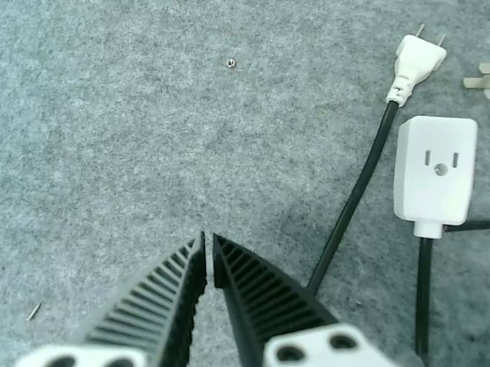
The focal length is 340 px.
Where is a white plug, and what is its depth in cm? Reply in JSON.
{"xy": [436, 149], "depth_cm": 15.8}
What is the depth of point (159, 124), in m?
0.199
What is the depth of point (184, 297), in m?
0.093
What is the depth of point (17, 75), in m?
0.214
